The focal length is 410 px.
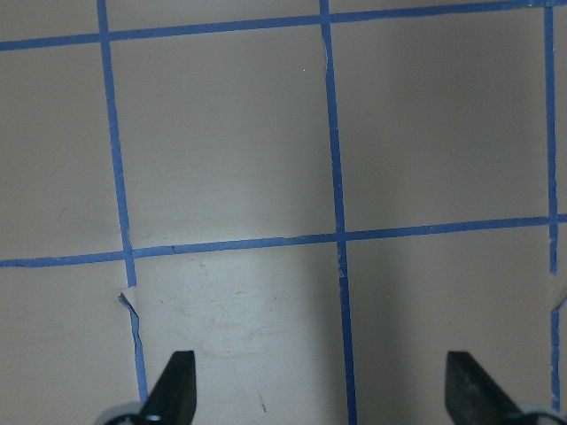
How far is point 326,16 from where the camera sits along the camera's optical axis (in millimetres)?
444

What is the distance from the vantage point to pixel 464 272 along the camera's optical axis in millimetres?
470

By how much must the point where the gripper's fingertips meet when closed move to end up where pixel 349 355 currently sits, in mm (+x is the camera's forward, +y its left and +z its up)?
(317, -60, -109)

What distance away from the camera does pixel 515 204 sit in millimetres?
463

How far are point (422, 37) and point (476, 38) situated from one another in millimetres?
59

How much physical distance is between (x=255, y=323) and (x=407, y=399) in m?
0.201

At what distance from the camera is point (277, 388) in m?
0.481

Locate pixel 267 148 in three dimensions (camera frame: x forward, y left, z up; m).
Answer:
(0.455, 0.023, 0.071)

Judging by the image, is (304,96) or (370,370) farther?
(370,370)

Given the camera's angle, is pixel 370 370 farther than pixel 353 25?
Yes

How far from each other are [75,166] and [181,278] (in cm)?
17.2

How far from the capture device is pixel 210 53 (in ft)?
1.463

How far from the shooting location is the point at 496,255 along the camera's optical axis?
46.8cm

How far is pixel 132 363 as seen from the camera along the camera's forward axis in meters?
0.477

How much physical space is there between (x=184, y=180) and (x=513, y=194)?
1.215 feet

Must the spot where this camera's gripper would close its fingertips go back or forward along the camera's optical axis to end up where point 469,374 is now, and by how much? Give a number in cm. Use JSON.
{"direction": "back", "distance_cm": 3.3}

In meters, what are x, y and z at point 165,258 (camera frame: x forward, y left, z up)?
(0.466, 0.139, -0.054)

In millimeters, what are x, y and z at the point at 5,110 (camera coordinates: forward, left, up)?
(450, 311, 112)

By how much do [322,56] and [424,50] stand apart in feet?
0.366

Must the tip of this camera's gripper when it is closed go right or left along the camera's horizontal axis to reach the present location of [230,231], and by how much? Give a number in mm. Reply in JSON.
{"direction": "left", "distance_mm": 76}

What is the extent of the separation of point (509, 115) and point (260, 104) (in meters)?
0.276

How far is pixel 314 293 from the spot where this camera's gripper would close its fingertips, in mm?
313

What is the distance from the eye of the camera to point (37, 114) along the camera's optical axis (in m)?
0.451

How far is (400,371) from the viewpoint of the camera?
0.480m
